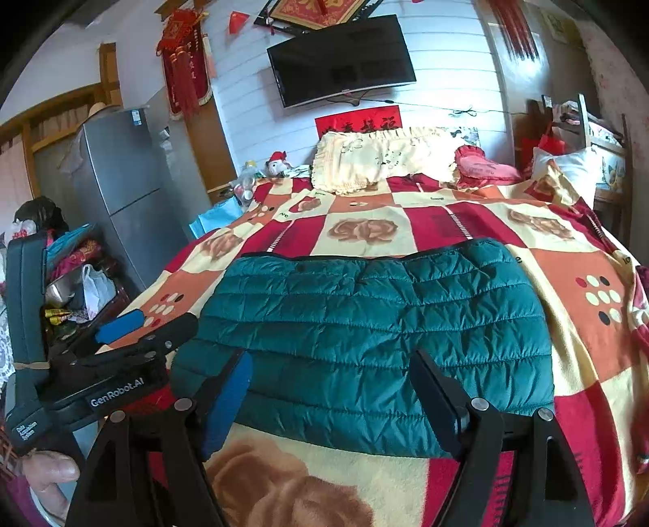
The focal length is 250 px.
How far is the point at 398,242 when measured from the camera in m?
0.556

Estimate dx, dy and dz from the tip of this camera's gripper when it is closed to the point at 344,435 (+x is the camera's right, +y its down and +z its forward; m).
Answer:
(0.014, 0.090, 0.058)

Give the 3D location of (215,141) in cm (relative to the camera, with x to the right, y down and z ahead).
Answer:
(-79.3, -103.9, 142.8)

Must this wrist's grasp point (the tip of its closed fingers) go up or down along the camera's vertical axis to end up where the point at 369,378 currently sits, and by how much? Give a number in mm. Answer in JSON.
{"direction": "down", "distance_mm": 42}

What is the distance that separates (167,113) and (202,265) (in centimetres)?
168.8

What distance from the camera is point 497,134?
0.924 meters

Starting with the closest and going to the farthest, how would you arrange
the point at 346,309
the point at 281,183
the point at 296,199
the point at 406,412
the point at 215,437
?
the point at 215,437
the point at 406,412
the point at 346,309
the point at 296,199
the point at 281,183

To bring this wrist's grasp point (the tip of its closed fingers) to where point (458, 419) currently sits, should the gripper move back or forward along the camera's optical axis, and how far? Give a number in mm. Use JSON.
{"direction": "back", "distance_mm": 66}

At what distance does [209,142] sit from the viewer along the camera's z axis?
143.8cm

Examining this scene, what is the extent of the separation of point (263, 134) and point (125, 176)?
98.6 cm

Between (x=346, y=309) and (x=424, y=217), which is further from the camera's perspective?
(x=424, y=217)

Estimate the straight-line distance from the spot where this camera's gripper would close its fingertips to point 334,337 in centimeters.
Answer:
11.0

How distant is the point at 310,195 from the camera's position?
3.574ft

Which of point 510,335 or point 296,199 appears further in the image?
point 296,199

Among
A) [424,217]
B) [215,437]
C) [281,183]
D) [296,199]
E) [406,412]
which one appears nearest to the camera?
[215,437]

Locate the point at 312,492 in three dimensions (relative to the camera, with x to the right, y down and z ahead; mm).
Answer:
(-14, 200, 184)

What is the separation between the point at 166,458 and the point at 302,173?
1.339 meters

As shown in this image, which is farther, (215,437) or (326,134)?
(326,134)

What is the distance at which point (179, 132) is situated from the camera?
4.687 ft

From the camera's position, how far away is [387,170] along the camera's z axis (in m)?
1.087

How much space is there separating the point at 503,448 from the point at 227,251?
0.835 meters

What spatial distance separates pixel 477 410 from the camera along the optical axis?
0.212 feet

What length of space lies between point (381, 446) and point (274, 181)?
1.266 m

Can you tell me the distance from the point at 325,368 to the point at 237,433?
15.3 cm

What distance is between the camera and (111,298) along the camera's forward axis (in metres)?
1.156

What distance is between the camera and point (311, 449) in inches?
8.87

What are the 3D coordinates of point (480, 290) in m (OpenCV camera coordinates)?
(0.172, 0.003, 0.242)
